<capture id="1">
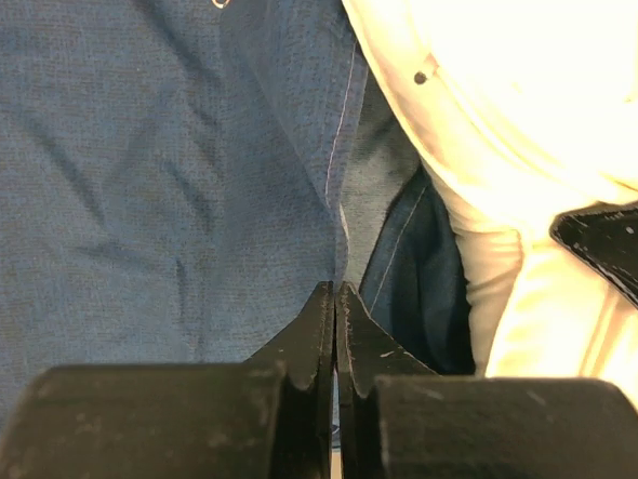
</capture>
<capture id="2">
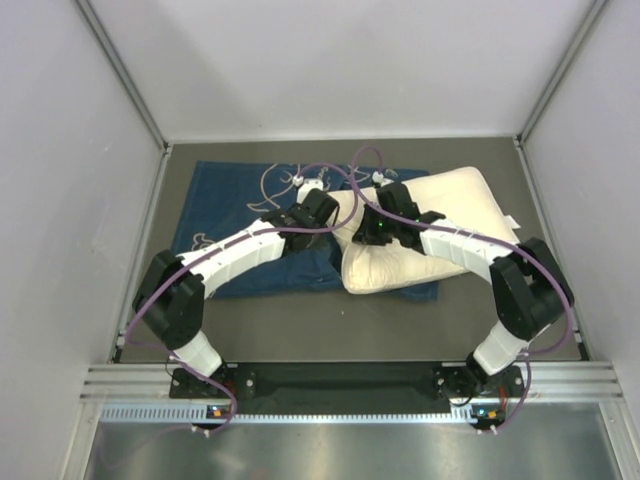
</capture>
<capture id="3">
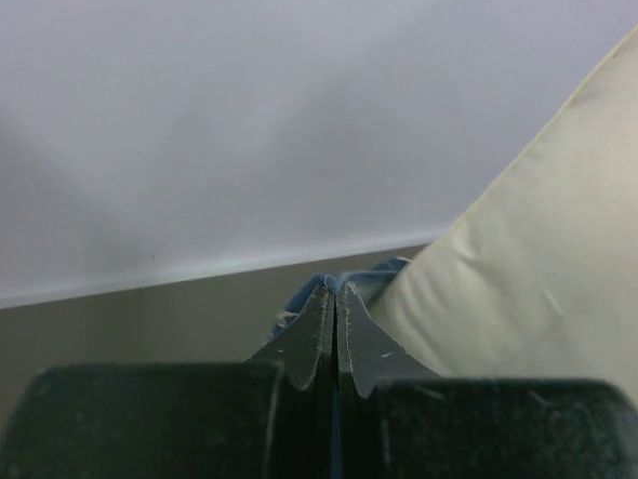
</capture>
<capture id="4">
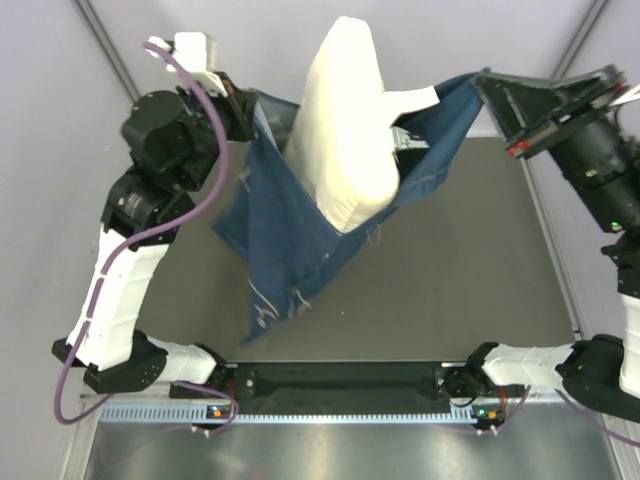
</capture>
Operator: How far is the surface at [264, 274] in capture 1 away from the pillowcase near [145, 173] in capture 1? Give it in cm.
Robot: 8.2 centimetres
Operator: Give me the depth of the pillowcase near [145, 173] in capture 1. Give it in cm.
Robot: 22.3 centimetres
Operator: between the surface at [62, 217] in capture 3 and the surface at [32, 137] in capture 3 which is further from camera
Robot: the surface at [62, 217] in capture 3
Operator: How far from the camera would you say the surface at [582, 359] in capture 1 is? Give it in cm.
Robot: 16.6 centimetres
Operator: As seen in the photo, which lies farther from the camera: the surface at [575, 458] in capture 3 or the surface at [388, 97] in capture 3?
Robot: the surface at [388, 97] in capture 3
